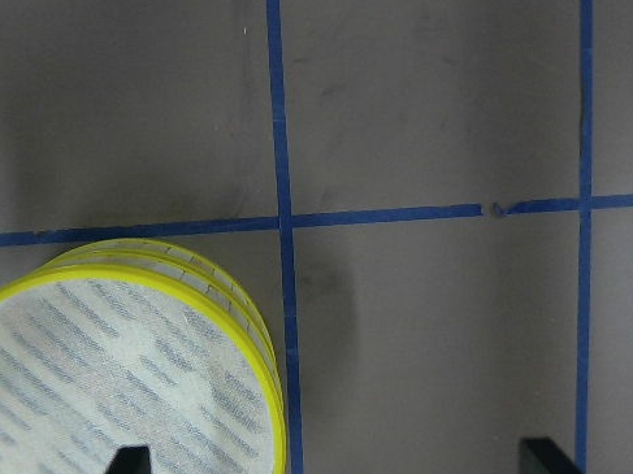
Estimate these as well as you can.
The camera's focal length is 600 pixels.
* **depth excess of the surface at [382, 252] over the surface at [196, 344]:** 9 cm
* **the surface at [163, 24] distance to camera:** 43 cm
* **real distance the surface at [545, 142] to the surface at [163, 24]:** 30 cm
